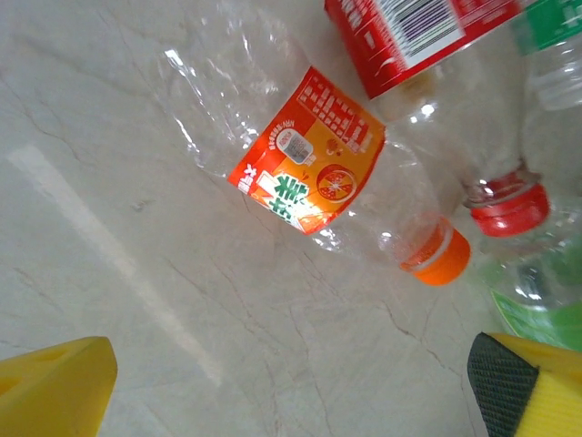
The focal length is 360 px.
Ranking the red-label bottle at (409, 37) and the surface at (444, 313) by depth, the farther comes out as the surface at (444, 313).
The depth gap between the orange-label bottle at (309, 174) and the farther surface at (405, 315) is 7.1 cm.
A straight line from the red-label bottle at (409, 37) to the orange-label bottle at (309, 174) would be 5.8 cm long.
